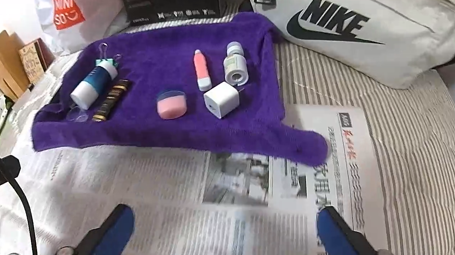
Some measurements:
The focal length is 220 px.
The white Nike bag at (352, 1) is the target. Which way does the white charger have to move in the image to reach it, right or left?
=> Right.
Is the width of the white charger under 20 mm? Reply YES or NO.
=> NO.
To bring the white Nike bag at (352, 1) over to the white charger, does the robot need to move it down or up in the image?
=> Down.
